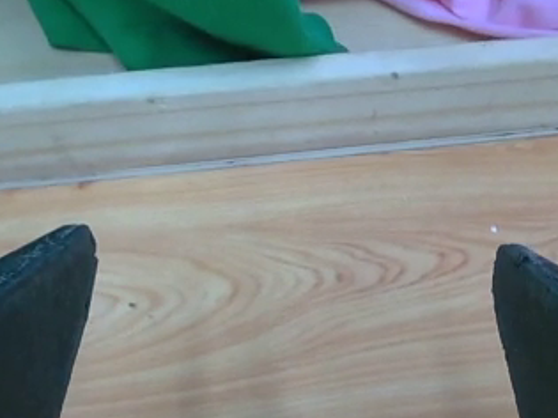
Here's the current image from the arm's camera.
**Question:** Need depth of the point at (263,287) from the camera.
**Answer:** About 0.293 m.

**Question:** Does the point at (344,355) fall at a range of less than 0.5 m from the camera? Write 1 for yes and 0 for no.
**Answer:** 1

**Question:** i need the depth for the point at (103,11)
**Answer:** About 0.276 m.

**Question:** Depth reading at the point at (445,59)?
**Answer:** About 0.298 m.

**Question:** Roughly how far is the point at (445,59) from the point at (344,355) in the actual scene?
**Answer:** About 0.133 m.

**Question:** The point at (238,121) is how far from the camera?
**Answer:** About 0.305 m.

